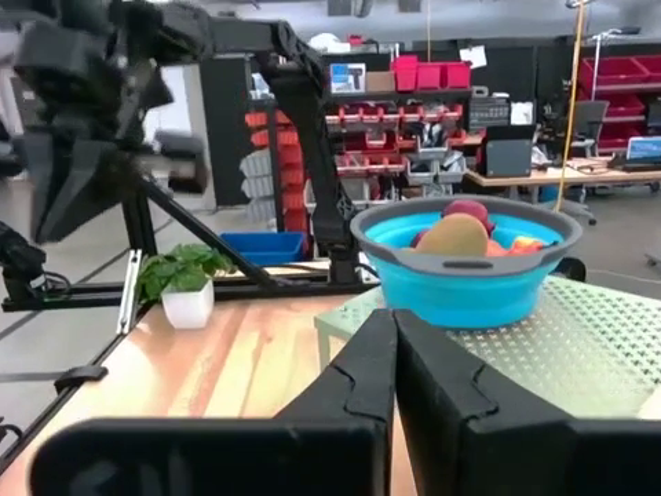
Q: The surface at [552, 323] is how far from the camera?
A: Depth: 37.5 centimeters.
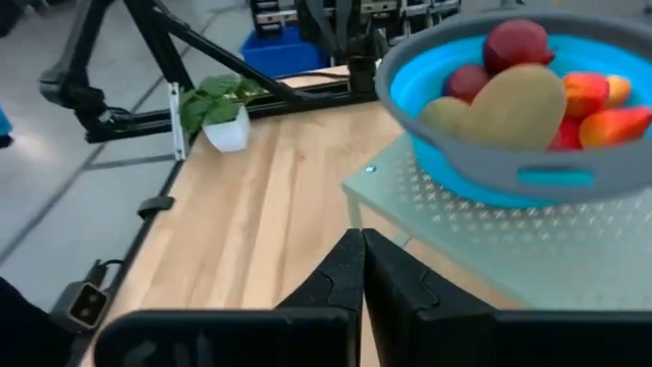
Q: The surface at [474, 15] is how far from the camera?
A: Depth: 30.1 centimeters.
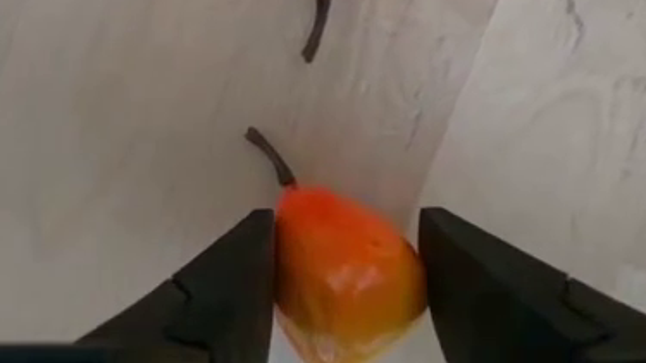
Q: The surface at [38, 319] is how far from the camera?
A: Depth: 12.0 centimeters.
